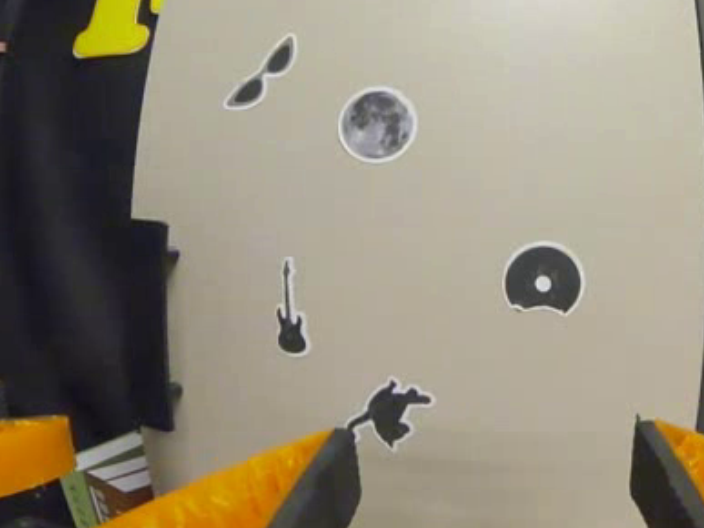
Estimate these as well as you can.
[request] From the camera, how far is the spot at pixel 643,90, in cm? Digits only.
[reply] 28.1
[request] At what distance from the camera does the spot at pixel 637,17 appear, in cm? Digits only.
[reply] 27.8
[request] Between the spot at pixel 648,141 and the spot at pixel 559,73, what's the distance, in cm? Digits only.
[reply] 6.7
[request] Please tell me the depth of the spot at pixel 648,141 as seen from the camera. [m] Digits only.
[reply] 0.282
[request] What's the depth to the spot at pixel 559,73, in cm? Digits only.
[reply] 29.4
